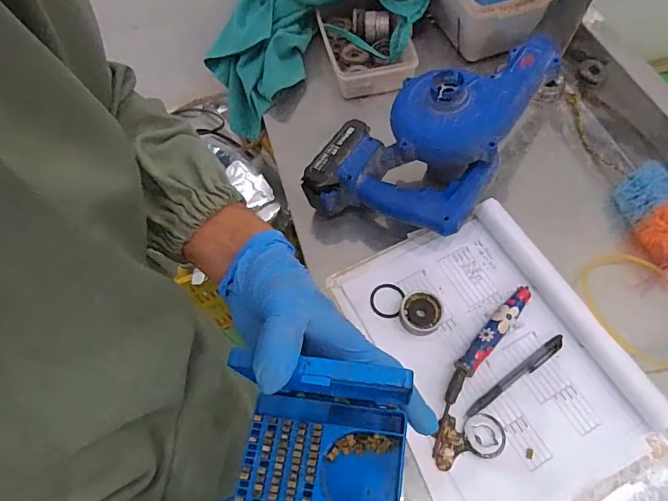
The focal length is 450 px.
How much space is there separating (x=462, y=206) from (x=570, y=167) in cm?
23.2

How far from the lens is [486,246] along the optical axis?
1.785ft

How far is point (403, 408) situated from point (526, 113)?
0.556m

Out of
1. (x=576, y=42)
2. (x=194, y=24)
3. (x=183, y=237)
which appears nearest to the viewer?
(x=183, y=237)

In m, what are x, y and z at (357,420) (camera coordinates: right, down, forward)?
(0.016, 0.114, 0.301)

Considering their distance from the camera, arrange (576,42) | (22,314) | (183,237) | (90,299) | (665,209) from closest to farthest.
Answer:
(22,314)
(90,299)
(183,237)
(665,209)
(576,42)

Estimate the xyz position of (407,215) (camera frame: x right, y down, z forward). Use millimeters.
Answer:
(86, -41, 520)

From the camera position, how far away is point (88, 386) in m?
0.286

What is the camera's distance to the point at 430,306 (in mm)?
504

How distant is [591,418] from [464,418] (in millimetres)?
129

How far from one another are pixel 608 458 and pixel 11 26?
0.551 metres

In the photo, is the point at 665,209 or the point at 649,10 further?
the point at 649,10

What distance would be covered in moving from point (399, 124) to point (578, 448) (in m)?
0.388

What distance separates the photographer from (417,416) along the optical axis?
0.981 feet

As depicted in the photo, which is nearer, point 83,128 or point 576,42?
point 83,128

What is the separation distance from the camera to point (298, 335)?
0.816 feet

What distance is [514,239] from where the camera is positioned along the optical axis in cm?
52.8

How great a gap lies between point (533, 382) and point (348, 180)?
1.000ft

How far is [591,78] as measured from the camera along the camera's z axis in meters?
0.660

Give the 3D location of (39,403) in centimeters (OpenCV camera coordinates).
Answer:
(-16.3, 8.5, 26.1)

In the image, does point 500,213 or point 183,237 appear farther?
point 500,213

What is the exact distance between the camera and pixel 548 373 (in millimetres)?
468

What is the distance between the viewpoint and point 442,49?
0.734 metres
